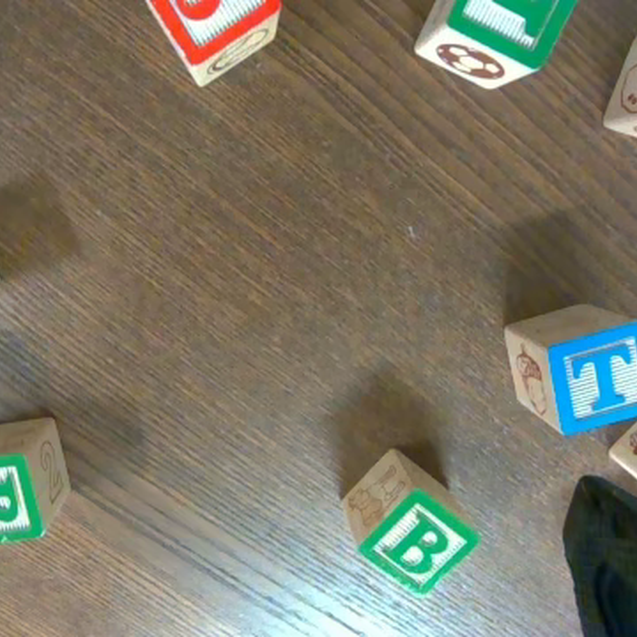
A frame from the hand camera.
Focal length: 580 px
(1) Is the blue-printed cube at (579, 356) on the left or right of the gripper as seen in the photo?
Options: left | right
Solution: right
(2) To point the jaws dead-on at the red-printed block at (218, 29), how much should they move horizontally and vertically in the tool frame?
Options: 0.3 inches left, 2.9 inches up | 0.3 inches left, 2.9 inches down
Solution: 0.3 inches left, 2.9 inches up
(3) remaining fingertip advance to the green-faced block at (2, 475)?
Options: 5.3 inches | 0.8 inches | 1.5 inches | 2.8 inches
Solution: 2.8 inches
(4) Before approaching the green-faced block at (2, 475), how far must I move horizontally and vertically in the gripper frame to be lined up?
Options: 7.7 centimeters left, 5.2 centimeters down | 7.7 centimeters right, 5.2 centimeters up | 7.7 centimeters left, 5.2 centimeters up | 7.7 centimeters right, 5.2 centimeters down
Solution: 7.7 centimeters left, 5.2 centimeters down
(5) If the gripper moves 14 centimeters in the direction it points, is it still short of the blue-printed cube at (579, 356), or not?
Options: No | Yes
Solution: No
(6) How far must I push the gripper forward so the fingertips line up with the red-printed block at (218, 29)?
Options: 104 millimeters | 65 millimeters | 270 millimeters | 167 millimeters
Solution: 104 millimeters
